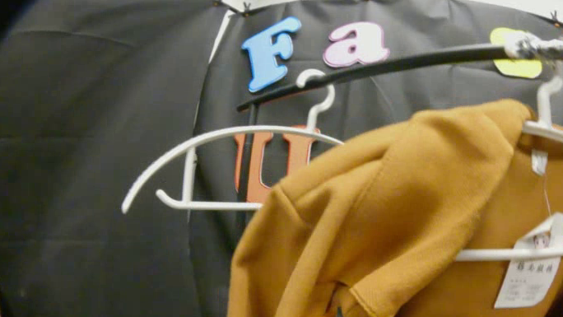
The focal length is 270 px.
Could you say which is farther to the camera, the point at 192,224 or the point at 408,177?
the point at 192,224

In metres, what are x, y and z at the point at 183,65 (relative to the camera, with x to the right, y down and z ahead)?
(-0.360, -0.370, 0.832)

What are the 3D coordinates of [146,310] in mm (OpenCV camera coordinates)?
(-490, 506, 648)

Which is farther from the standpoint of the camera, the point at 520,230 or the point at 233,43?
the point at 233,43

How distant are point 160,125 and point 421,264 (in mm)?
845

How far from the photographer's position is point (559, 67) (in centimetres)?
9.3

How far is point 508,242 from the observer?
0.099 meters

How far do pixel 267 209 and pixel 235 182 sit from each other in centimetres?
74.0

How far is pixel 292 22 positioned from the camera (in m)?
0.830

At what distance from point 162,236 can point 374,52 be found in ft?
2.943

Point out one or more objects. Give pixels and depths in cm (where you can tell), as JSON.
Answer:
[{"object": "black rail", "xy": [416, 62], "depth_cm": 18.8}, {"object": "brown coat", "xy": [416, 207], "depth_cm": 10.0}, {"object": "empty white hanger", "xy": [217, 133]}, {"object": "paper tag", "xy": [532, 271], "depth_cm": 9.0}]

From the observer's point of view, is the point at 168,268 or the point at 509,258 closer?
the point at 509,258

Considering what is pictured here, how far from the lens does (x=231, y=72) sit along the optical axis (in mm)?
898

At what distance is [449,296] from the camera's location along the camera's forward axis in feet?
0.340

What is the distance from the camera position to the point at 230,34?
944mm

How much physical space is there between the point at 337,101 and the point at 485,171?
671 millimetres

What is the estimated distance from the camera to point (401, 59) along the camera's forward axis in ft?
0.652

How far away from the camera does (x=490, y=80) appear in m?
0.533
